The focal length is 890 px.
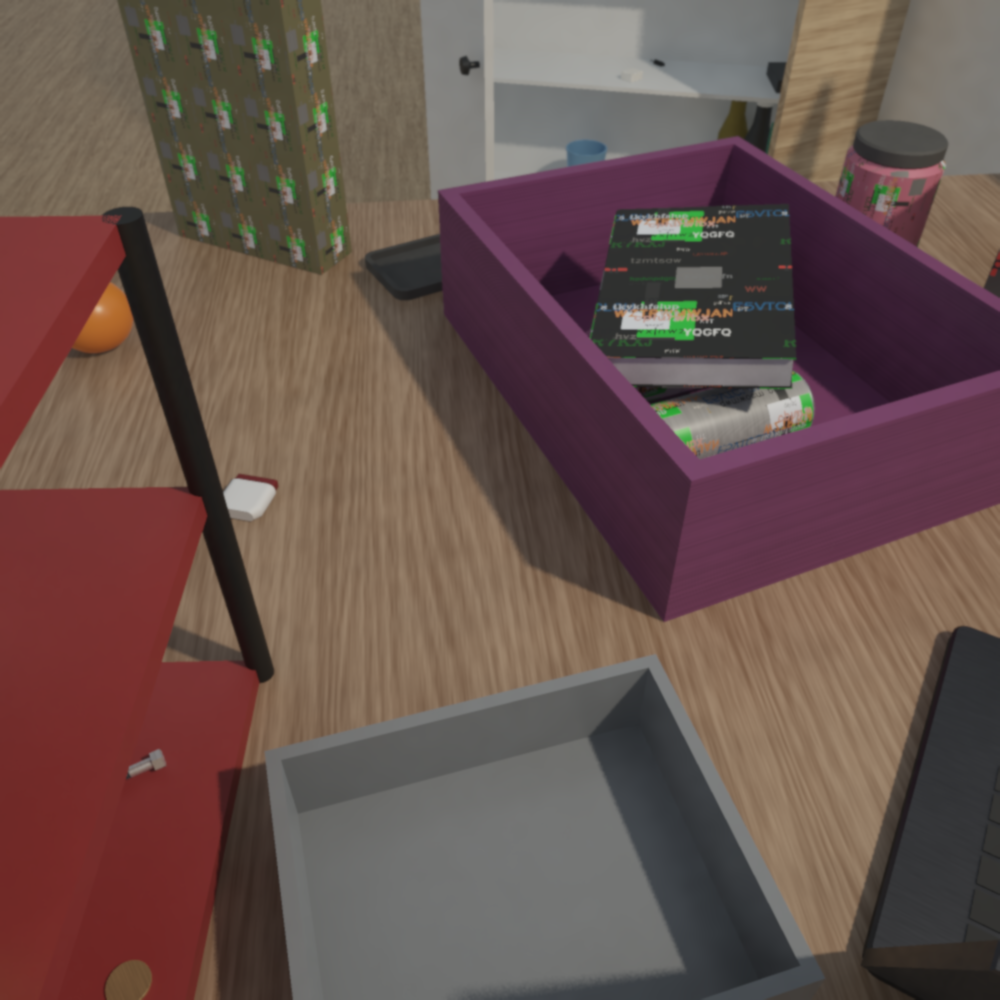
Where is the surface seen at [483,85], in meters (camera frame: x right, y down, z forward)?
(-0.025, -0.630, 1.355)

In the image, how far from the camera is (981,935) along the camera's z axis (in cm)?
41.2

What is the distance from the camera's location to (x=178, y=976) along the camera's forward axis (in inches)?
15.75

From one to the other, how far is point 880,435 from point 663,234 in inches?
10.93

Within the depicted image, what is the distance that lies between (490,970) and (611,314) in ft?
1.432

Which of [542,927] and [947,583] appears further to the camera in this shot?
[947,583]

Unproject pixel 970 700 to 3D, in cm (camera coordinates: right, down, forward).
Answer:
(26.8, 11.4, 50.7)

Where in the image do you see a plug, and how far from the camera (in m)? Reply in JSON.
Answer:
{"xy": [249, 496], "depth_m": 0.633}

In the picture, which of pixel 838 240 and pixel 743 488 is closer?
pixel 743 488

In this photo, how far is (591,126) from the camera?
1.869 m

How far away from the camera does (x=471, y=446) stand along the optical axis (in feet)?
2.271

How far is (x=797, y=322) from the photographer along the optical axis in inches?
31.85

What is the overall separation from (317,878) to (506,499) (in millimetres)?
295

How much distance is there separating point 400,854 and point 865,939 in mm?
228

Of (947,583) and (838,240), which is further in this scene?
(838,240)

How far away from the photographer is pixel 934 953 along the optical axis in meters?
0.287

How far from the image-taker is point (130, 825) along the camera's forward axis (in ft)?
1.484

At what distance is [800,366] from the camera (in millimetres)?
766
